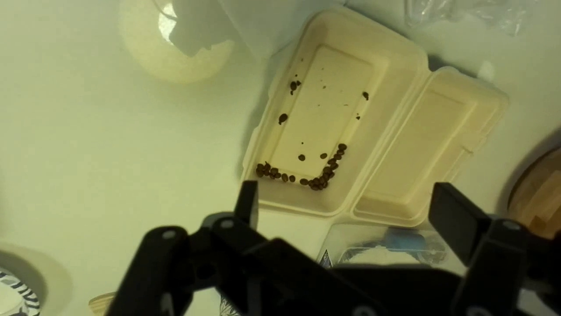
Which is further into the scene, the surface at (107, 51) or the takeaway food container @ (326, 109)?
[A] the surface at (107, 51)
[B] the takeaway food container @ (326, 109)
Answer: [B] the takeaway food container @ (326, 109)
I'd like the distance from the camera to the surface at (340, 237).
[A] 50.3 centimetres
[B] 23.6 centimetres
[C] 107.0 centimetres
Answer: [A] 50.3 centimetres
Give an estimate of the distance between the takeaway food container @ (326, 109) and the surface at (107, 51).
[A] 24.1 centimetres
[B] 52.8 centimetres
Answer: [A] 24.1 centimetres
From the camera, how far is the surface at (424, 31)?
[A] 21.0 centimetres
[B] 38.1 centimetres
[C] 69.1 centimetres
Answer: [B] 38.1 centimetres
